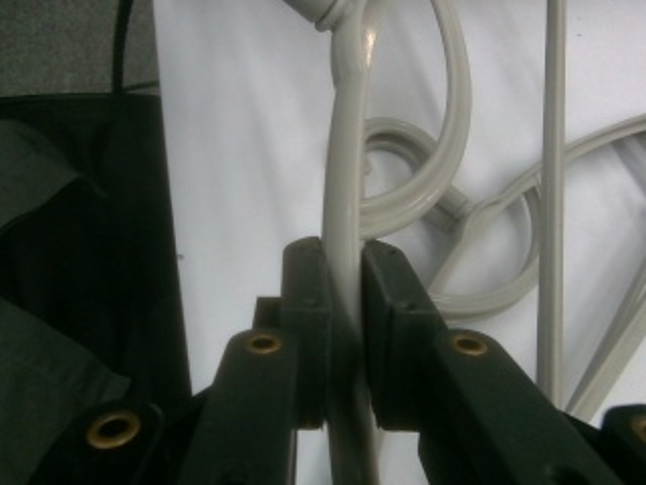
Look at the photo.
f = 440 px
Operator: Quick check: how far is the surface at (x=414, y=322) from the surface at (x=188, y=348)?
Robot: About 16.7 centimetres.
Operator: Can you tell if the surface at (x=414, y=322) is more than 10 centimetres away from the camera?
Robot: no
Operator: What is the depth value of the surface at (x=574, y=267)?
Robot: Around 27.8 centimetres.
